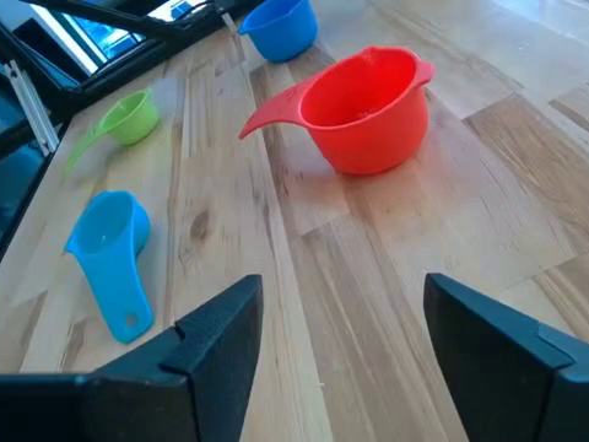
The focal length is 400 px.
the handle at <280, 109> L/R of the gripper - left
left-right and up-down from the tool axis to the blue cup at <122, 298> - left by 13.6 cm and down by 8.5 cm
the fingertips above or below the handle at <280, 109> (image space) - below
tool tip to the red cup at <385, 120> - 13.7 cm
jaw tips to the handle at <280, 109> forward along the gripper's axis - 18.5 cm
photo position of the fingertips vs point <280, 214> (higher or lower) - lower
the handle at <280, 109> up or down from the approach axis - up
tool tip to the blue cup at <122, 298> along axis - 13.3 cm
